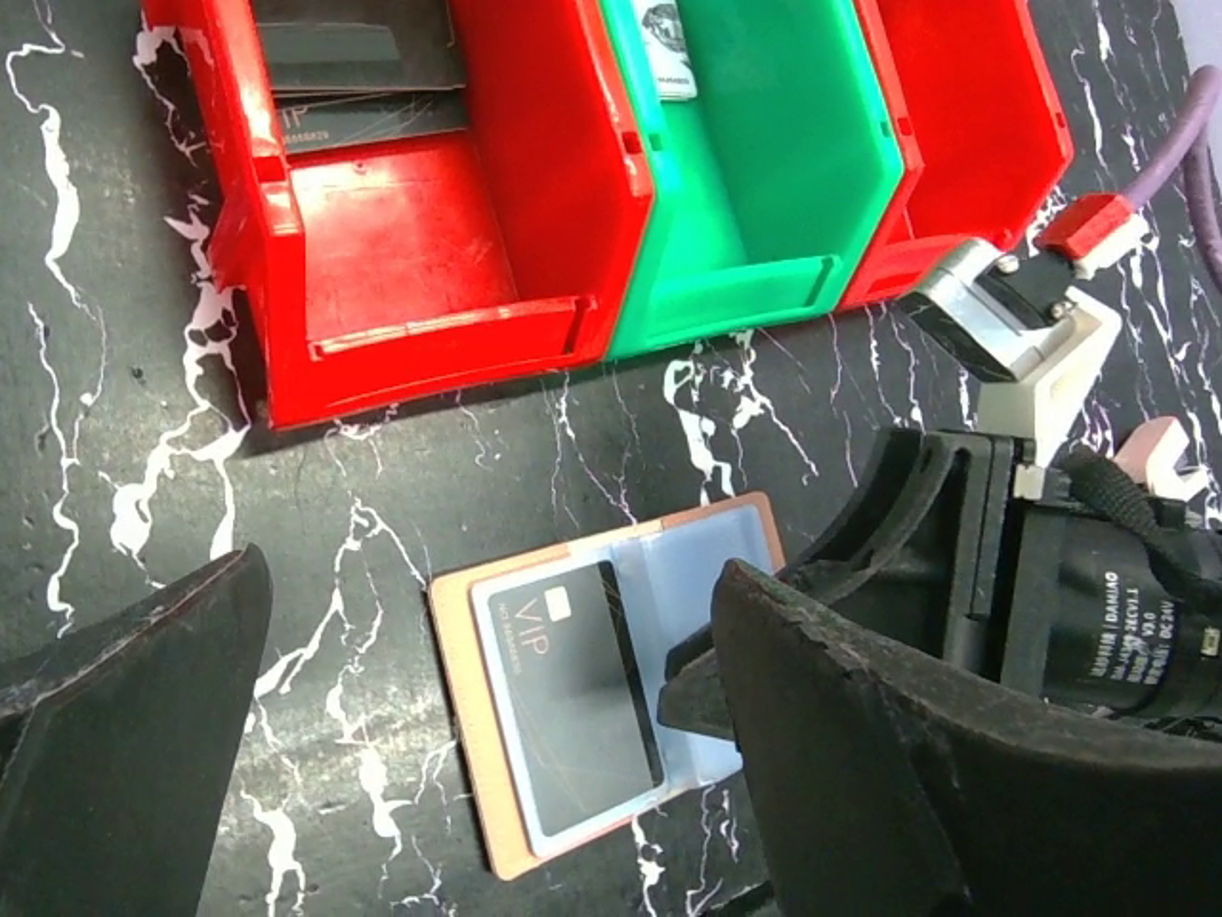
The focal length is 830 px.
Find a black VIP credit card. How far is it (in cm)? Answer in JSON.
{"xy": [581, 715], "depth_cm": 29.4}
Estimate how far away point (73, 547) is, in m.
0.239
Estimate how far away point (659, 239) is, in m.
0.266
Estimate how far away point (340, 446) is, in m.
0.278
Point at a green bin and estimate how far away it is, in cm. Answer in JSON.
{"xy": [772, 153], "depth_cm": 34.5}
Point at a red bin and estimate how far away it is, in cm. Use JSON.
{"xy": [430, 253], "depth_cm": 30.0}
